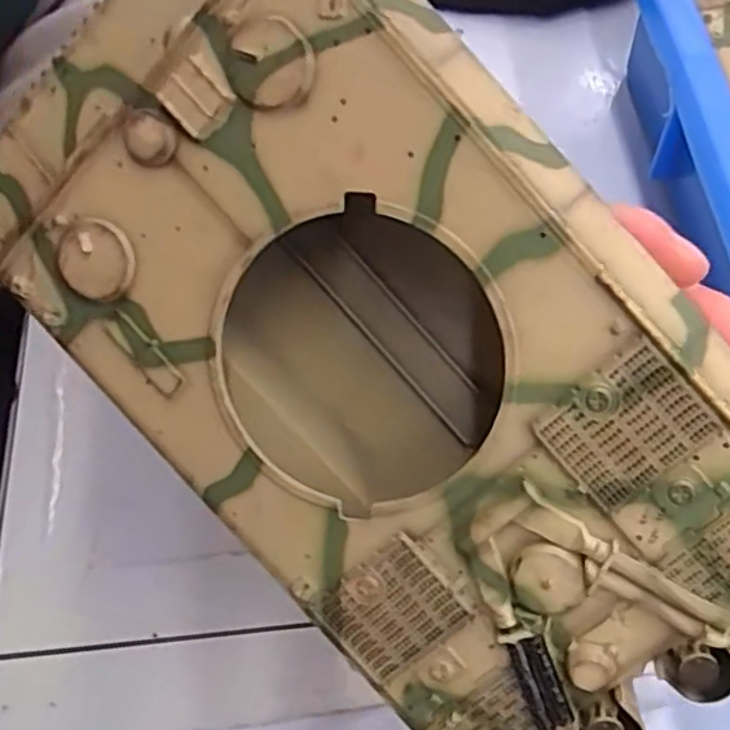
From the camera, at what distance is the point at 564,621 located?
142mm

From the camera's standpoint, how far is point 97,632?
0.26 m

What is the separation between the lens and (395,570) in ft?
0.49

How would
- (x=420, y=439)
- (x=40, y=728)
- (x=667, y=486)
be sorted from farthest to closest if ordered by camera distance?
(x=40, y=728) > (x=420, y=439) > (x=667, y=486)

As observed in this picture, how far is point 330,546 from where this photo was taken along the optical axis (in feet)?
0.51

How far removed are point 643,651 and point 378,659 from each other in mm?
52

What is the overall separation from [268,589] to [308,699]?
38 millimetres

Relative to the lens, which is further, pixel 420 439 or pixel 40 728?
pixel 40 728

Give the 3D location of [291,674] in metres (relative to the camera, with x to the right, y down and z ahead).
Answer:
(-0.023, 0.101, 0.250)

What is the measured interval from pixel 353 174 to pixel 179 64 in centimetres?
3.6

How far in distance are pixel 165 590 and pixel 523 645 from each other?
0.517ft

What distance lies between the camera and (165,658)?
0.26 m

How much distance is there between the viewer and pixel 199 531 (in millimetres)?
271

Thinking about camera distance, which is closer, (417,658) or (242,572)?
(417,658)

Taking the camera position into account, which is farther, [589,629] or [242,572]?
[242,572]

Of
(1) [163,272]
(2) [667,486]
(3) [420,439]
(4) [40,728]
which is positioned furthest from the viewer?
(4) [40,728]

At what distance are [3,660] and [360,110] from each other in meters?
0.22

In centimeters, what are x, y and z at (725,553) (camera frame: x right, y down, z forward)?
(6.5, 3.4, 13.1)

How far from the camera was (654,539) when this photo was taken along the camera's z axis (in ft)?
0.44

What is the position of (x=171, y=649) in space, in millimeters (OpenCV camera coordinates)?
(-62, 93, 256)

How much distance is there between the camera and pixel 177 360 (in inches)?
6.09

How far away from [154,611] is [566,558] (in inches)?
6.67

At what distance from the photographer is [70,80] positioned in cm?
16.4
